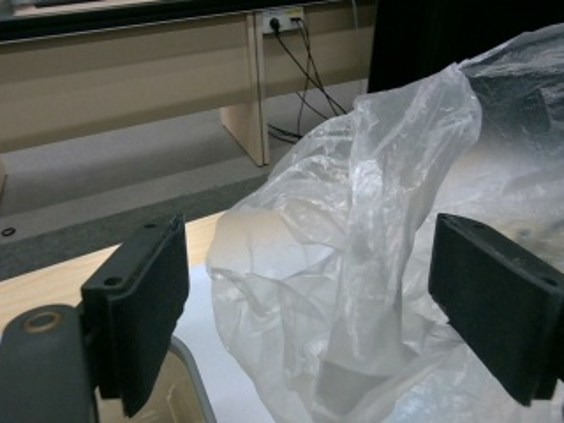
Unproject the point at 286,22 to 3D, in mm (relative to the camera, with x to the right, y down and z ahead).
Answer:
(17, -732, 1474)

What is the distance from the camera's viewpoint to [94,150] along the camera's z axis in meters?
2.018

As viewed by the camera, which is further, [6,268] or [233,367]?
[6,268]

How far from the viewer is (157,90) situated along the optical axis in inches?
56.75

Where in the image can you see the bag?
(538, 133)

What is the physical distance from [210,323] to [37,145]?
1.364m

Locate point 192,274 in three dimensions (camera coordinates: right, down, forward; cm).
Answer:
(-8.7, 6.1, 37.4)

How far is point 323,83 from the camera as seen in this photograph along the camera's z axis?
65.89 inches

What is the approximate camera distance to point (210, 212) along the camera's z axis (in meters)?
1.581

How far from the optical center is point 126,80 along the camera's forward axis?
4.493 ft

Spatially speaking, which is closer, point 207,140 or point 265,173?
point 265,173

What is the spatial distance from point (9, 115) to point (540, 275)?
157.2 centimetres

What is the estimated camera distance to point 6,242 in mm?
1452

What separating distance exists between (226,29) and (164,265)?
1.512 meters

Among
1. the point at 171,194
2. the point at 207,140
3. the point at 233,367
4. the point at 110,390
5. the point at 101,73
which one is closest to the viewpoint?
the point at 110,390

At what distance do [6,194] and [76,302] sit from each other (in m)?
1.699

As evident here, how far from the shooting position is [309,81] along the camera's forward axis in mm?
1633

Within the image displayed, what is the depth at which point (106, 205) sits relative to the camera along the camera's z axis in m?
1.638
